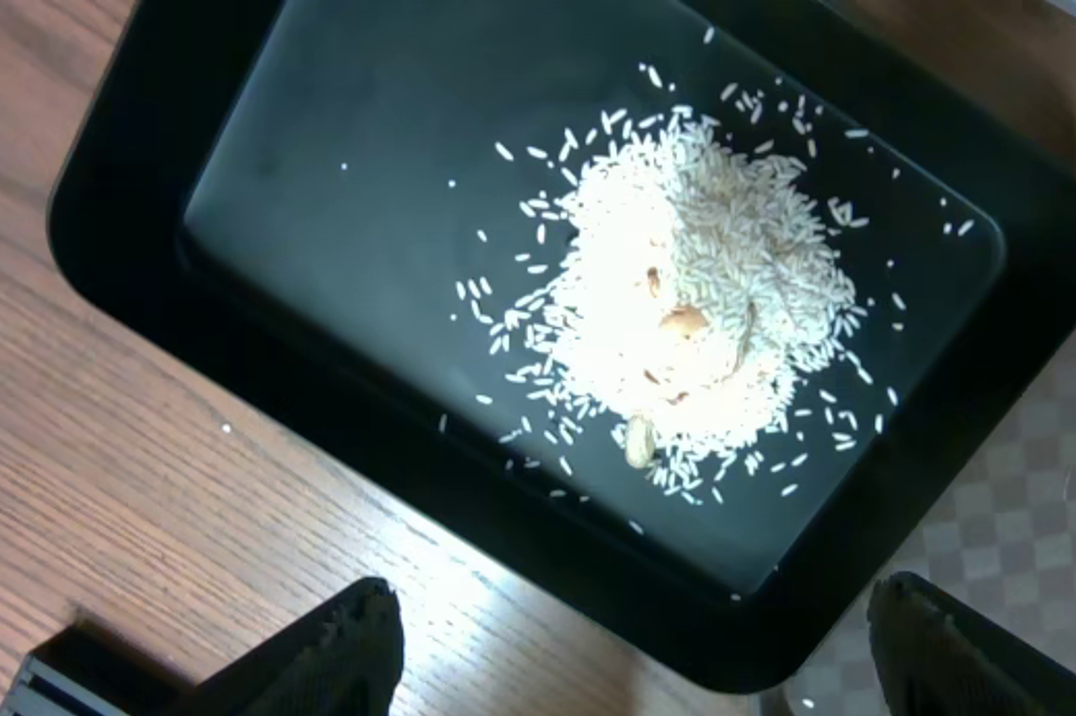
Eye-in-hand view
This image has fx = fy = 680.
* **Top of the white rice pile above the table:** 1.8 centimetres.
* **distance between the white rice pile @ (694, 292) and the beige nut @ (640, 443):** 5.8 centimetres.
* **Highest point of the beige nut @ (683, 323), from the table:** 1.9 centimetres.
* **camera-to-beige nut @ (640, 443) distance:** 23.7 centimetres.
